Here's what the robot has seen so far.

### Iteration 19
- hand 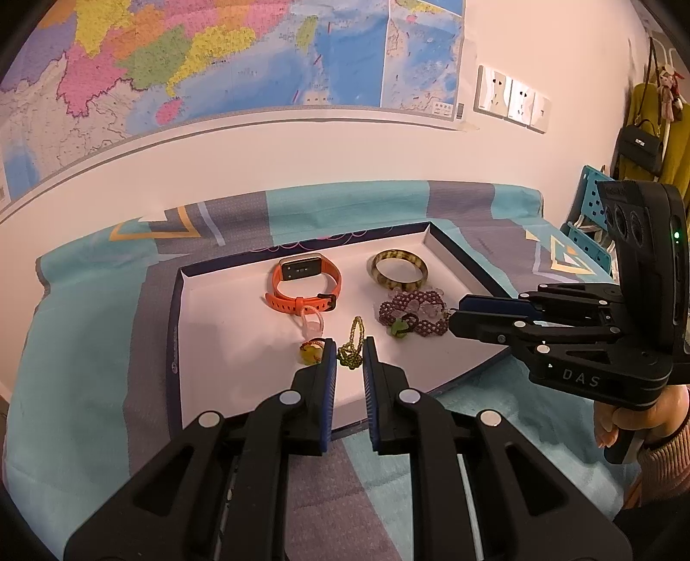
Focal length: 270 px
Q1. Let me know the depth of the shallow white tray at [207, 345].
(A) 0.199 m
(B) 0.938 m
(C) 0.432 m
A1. A

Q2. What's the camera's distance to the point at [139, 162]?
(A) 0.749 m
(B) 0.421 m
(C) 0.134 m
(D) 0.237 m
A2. D

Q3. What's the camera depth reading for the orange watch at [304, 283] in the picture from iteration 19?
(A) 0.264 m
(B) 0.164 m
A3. A


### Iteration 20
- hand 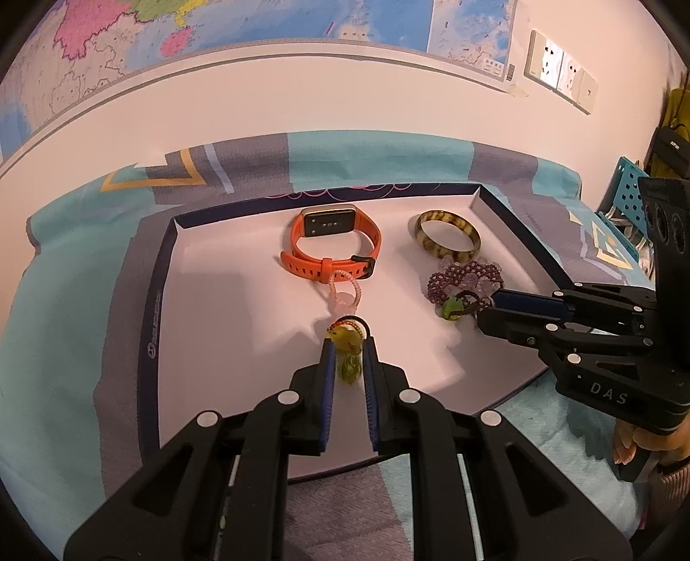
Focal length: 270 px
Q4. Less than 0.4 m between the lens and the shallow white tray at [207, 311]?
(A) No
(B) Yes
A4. B

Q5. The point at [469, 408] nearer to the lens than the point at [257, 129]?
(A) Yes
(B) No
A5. A

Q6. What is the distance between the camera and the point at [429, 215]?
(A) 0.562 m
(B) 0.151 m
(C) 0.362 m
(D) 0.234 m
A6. D

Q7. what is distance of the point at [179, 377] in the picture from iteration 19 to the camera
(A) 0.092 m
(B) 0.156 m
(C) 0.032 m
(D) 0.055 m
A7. B

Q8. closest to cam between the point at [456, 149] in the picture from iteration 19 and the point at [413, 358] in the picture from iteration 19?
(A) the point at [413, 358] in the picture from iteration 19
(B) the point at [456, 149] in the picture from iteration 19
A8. A

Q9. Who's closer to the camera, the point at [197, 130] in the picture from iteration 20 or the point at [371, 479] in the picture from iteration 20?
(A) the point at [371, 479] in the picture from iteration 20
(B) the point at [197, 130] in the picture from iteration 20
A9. A

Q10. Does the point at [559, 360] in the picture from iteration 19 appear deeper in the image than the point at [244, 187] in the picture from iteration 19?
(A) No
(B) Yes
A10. A

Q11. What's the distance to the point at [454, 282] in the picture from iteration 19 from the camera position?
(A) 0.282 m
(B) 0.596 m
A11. A

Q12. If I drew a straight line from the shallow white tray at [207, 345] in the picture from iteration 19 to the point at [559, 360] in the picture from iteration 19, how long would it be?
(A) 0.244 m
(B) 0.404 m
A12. A

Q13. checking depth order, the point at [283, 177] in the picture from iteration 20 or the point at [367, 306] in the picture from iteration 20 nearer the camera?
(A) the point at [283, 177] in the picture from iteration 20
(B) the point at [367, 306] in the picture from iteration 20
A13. B

